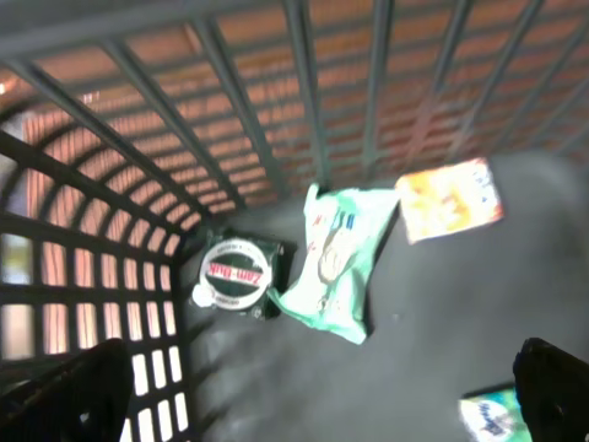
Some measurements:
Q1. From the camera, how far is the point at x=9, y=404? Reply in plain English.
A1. 69 mm or so.

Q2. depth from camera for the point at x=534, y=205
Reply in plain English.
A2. Close to 326 mm.

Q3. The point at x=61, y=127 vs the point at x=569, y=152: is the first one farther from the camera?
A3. no

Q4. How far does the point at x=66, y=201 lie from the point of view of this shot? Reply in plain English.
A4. That's 226 mm.

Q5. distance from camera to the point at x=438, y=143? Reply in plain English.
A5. It's 292 mm away.

